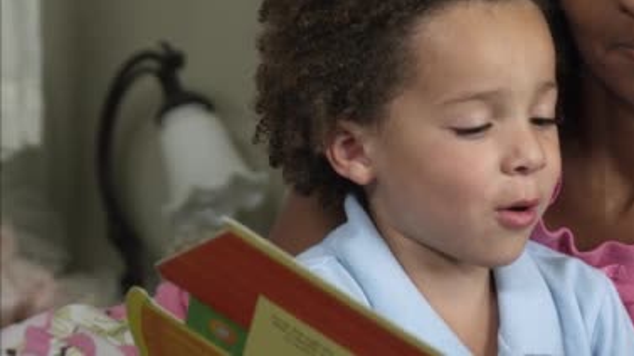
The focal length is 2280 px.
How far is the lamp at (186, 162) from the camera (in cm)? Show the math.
Opposite edges: (133, 52), (239, 215)
Actual span ≈ 24.1 cm
Apparent span = √((239 - 133)² + (215 - 52)²) = 194 px
Depth = focal length × actual span / apparent span = 2280 × 24.1 / 194 = 283.2 cm
